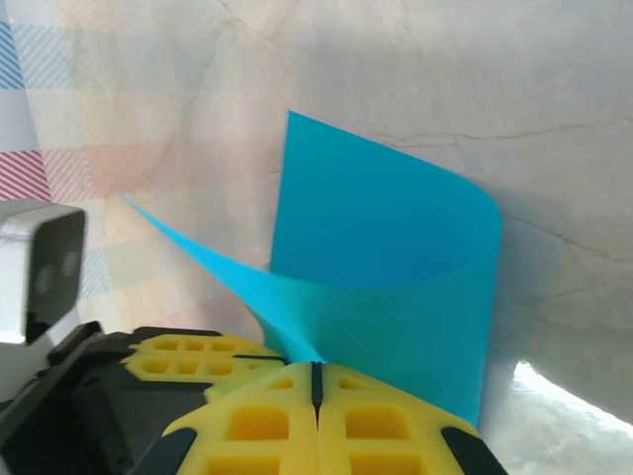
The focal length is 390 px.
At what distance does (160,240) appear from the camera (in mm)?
253

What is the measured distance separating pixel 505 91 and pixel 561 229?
0.030 m

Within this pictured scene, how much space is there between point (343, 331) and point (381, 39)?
0.238 ft

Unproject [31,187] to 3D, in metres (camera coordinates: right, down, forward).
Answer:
(-0.420, -0.077, 0.576)

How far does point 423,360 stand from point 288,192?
3.01 inches

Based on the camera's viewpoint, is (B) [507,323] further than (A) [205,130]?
No

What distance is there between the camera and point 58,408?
5.23 inches

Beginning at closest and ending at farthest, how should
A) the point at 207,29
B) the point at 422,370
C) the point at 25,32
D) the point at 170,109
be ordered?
the point at 422,370 → the point at 207,29 → the point at 170,109 → the point at 25,32

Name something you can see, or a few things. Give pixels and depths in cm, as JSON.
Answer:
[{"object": "curled sheet", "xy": [396, 247], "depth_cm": 10.9}]

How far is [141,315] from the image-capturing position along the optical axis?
0.333 m

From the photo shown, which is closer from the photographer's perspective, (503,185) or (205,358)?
(503,185)

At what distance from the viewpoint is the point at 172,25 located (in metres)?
0.176

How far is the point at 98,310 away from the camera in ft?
1.587

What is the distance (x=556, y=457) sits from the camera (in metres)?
0.089

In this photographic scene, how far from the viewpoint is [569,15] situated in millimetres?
68

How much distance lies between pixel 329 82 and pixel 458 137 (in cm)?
4.4

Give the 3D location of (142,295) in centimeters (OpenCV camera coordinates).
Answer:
(-13.8, 4.6, 31.6)

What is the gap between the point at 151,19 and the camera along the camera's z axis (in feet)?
0.622
